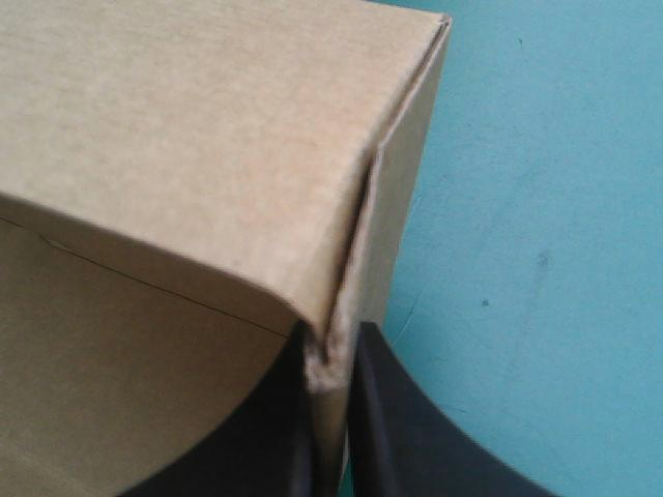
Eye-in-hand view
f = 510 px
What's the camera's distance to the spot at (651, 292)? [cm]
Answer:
about 24.6 centimetres
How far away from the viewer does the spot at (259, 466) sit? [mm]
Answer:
about 65 millimetres
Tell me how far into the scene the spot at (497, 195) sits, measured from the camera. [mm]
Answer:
about 280 millimetres
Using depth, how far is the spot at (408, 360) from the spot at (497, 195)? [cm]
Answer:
about 10.2 centimetres
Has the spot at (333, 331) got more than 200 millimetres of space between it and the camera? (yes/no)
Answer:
no
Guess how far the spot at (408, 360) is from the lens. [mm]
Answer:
about 253 millimetres
